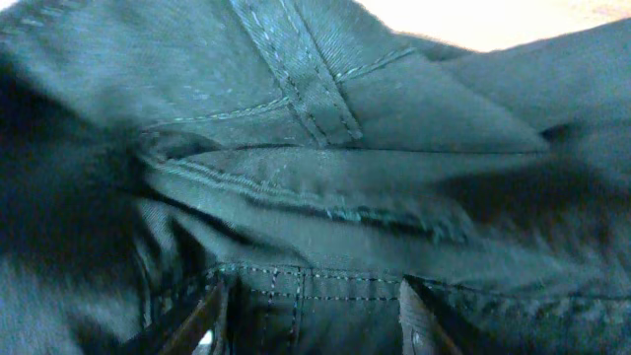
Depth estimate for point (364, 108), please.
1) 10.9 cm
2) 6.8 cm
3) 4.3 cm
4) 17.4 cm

1) 10.9 cm

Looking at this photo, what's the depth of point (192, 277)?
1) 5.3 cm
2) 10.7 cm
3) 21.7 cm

2) 10.7 cm

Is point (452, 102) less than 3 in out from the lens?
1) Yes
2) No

2) No

